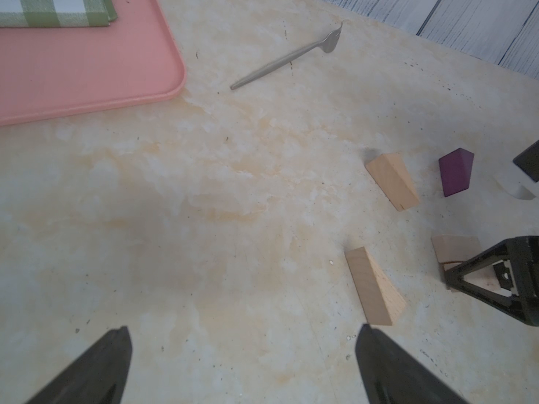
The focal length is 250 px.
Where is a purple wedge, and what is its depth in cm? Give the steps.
Location: (455, 171)
Opposite edges: (455, 150), (461, 191)
Size in the image = √((461 − 455)² + (191 − 150)²) = 41 px
Physical size ≈ 5.4 cm
Distance = focal length × physical size / size in the image = 250 × 5.4 / 41 = 32.9 cm
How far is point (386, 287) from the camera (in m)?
0.219
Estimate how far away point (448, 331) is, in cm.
25.4
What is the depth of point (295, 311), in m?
0.216
